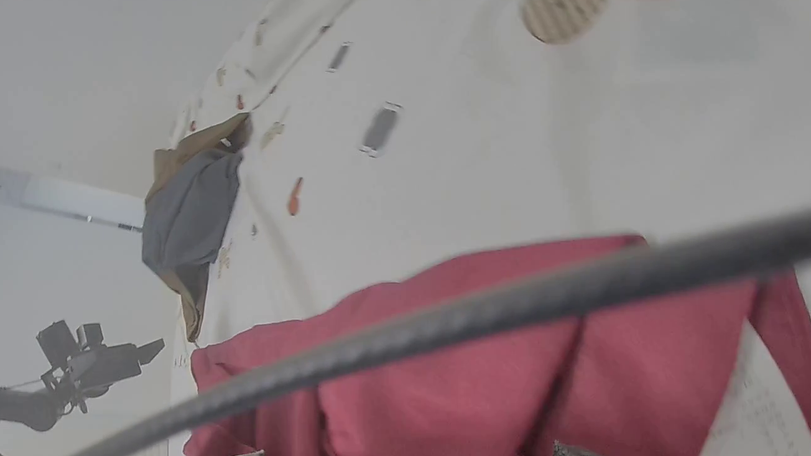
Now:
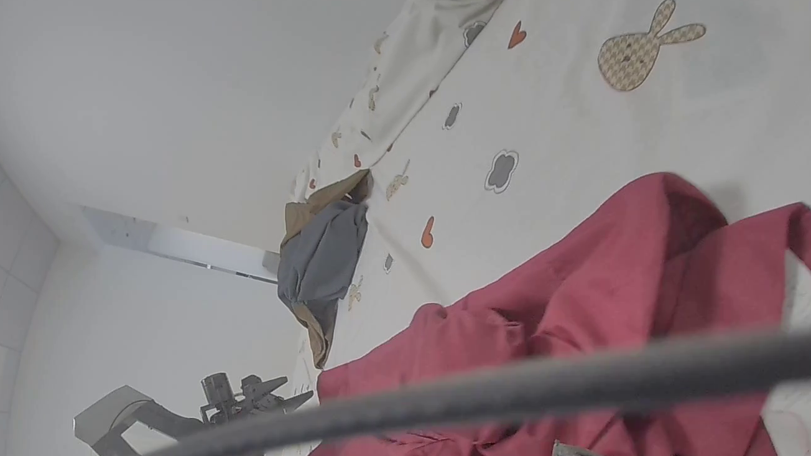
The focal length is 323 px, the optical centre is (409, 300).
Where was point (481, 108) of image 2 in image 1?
[371, 49]
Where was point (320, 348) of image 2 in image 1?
[193, 318]
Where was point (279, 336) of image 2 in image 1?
[163, 295]
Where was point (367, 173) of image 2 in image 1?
[246, 118]
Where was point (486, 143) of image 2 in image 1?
[369, 92]
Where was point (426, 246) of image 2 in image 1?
[292, 213]
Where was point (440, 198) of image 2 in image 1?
[312, 154]
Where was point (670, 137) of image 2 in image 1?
[607, 110]
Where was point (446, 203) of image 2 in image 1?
[318, 161]
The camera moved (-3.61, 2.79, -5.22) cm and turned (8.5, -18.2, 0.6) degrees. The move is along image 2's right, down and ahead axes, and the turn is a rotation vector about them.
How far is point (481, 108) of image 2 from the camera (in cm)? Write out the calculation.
Same point in image 1: (371, 49)
Lens distortion: too large to triangulate
Depth ≈ 35.4 cm
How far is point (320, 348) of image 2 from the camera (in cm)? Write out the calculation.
Same point in image 1: (193, 318)
Lens distortion: too large to triangulate
Depth ≈ 81.1 cm
